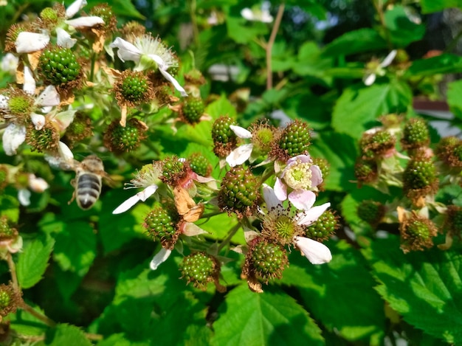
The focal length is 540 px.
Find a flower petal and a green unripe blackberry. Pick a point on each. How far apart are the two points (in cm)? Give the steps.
Flower petal: at (85, 21), depth ≈ 12.4 cm
Green unripe blackberry: at (239, 192), depth ≈ 10.7 cm
Difference in the image plane ≈ 5.2 cm
Depth difference = 12.4 − 10.7 = 1.7 cm
Distance = √(difference in the image plane² + depth difference²) = √(5.2² + 1.7²) = 5.5 cm
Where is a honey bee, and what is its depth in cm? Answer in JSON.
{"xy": [88, 181], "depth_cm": 13.3}
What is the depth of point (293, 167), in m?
0.110
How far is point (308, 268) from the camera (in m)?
0.133
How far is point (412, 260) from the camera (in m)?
0.133
